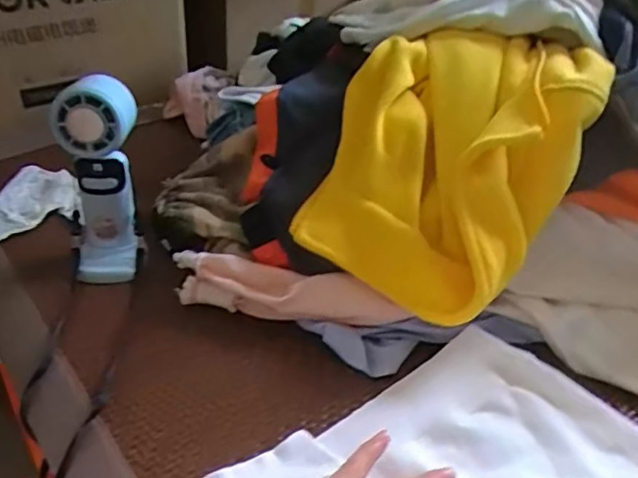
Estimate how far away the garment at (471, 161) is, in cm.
48.8
